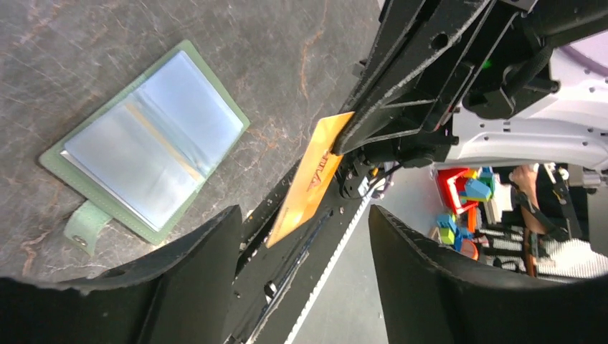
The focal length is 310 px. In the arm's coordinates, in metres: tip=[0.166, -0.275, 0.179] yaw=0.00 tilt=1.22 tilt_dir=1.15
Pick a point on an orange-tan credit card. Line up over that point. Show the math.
Orange-tan credit card: at (320, 163)
Going straight down, the gripper lands at: (156, 214)
Gap right in the picture ~ 0.022 m
Gap up in the picture ~ 0.028 m
Picture right, in the arm's axes = (cos(yaw), sin(yaw)) = (cos(0.00), sin(0.00)) = (1.000, 0.000)
Picture up, in the arm's axes = (-sin(yaw), cos(yaw)) = (0.000, 1.000)
Move = gap right * picture right + gap up * picture up = 0.022 * (1.000, 0.000) + 0.028 * (0.000, 1.000) = (0.022, 0.028) m
Target = tip + move = (0.166, -0.275) + (0.022, 0.028) = (0.188, -0.247) m
Distance to move = sqrt(0.022**2 + 0.028**2) = 0.036 m
Lined up to begin with (within 0.02 m)? 0.036 >= 0.02, so no
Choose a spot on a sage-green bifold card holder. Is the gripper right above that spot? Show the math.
Sage-green bifold card holder: at (138, 158)
Going straight down, the gripper lands at: (156, 214)
Gap right in the picture ~ -0.019 m
Gap up in the picture ~ 0.045 m
Picture right, in the arm's axes = (cos(yaw), sin(yaw)) = (cos(0.00), sin(0.00)) = (1.000, 0.000)
Picture up, in the arm's axes = (-sin(yaw), cos(yaw)) = (0.000, 1.000)
Move = gap right * picture right + gap up * picture up = -0.019 * (1.000, 0.000) + 0.045 * (0.000, 1.000) = (-0.019, 0.045) m
Target = tip + move = (0.166, -0.275) + (-0.019, 0.045) = (0.147, -0.230) m
Distance to move = sqrt((-0.019)**2 + 0.045**2) = 0.049 m
Lined up (within 0.02 m)? 0.049 >= 0.02, so no
